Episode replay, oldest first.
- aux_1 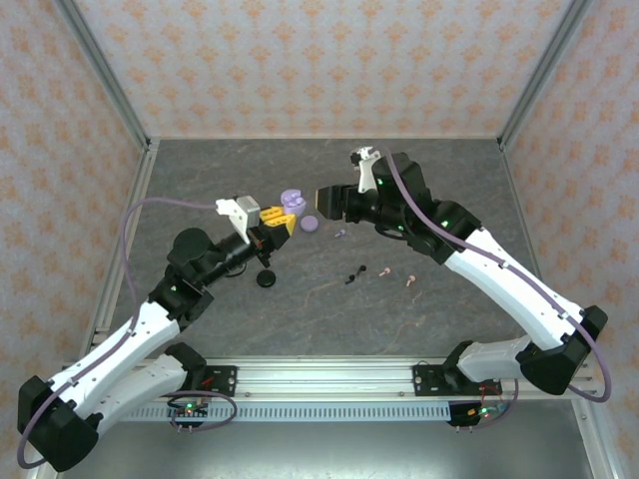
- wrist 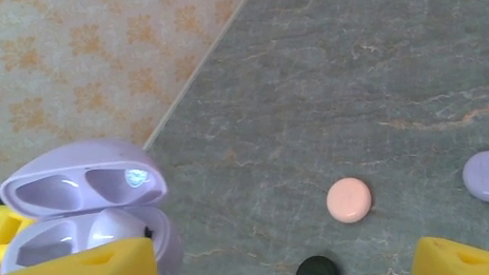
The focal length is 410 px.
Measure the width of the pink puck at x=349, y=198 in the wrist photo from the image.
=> 5.1cm
